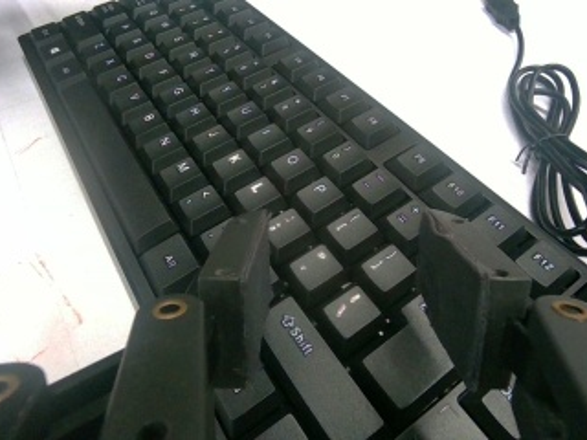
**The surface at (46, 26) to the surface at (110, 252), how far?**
16.5 cm

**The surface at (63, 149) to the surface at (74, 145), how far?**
2.5 cm

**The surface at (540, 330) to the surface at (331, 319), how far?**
6.6 cm

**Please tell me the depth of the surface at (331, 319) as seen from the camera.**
12.0 cm

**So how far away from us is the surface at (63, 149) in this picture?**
20.3 cm

